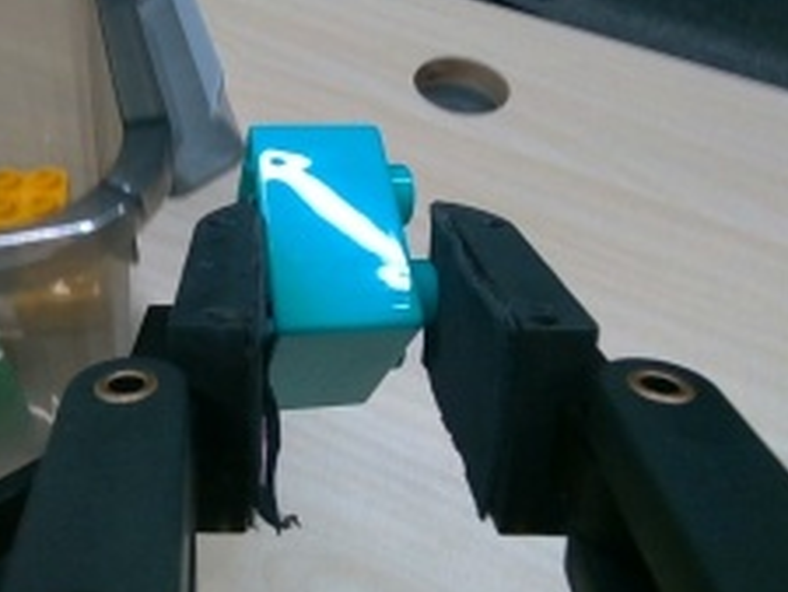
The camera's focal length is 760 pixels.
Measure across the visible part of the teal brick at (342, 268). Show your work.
Real size ≈ 4.1 cm
Edge pixels: (321, 125), (362, 402)
Size in the image = √((362 - 321)² + (402 - 125)²) = 280 px
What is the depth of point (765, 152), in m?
0.373
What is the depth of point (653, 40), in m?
1.573
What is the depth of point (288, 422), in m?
0.264
